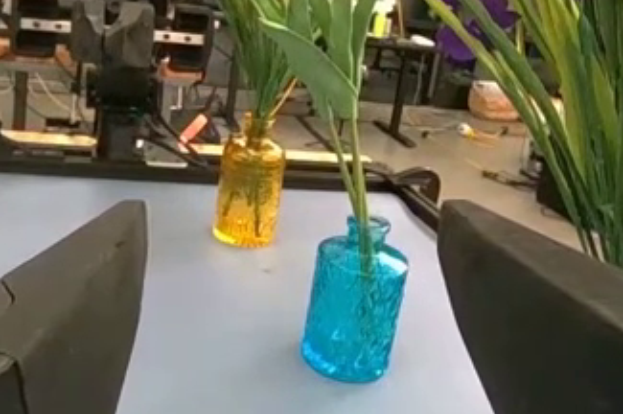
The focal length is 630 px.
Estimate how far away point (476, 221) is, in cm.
9.8
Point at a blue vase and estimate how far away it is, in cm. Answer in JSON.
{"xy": [357, 284], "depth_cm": 41.4}
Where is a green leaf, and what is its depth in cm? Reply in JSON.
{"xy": [315, 68], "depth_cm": 35.6}
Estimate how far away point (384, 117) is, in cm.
515.0
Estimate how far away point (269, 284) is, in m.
0.55
